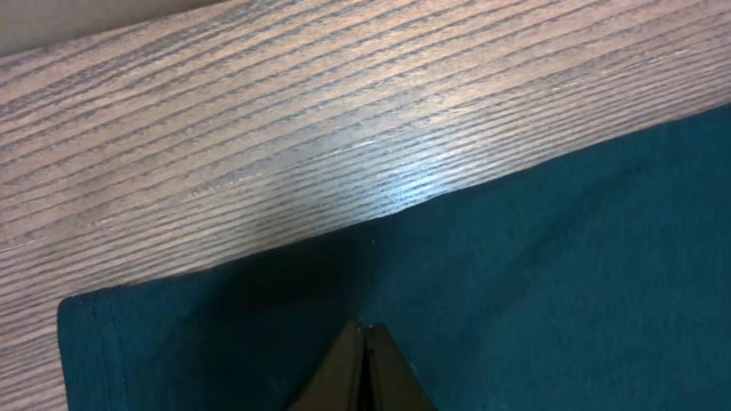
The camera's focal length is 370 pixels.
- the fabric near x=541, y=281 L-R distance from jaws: Right by 0.075 metres
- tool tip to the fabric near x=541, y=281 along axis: 0.056 metres
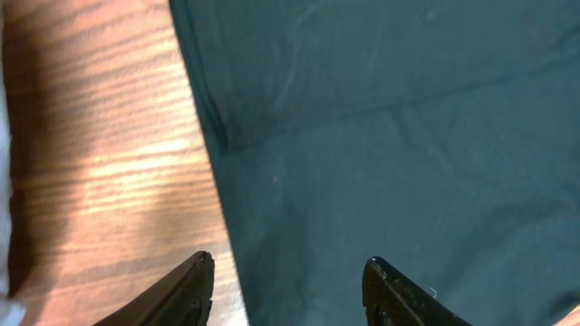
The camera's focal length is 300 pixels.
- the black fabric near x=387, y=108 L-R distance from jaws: Right by 0.075 metres
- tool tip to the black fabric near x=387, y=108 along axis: 0.153 metres
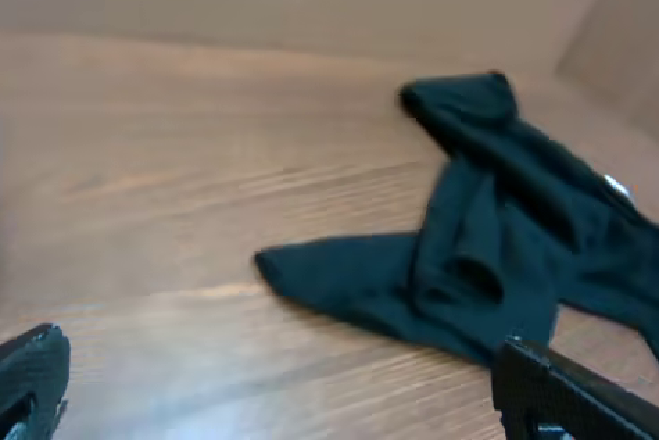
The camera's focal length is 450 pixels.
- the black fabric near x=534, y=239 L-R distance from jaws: Right by 0.250 metres
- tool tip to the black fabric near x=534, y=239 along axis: 0.311 metres
